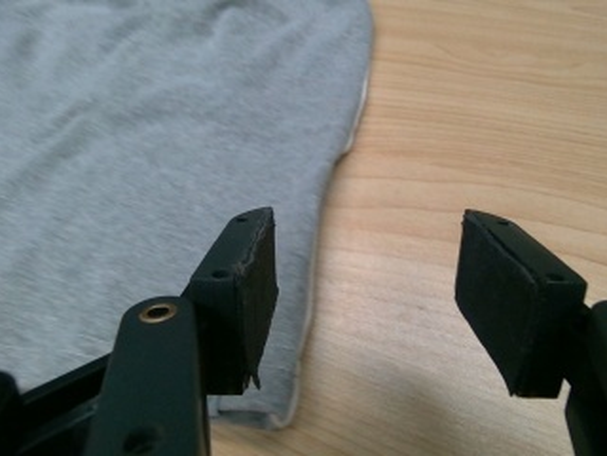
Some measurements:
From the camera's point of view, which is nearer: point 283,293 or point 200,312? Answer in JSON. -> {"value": "point 200,312"}
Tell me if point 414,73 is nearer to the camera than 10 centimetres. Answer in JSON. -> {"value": false}
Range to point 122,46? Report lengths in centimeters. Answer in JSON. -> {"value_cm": 26.1}
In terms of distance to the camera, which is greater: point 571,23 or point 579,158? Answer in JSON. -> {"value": "point 571,23"}
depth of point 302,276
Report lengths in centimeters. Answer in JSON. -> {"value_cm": 15.5}
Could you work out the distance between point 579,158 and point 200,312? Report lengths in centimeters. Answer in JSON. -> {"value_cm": 17.7}
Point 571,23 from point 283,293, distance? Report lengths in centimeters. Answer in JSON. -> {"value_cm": 23.4}
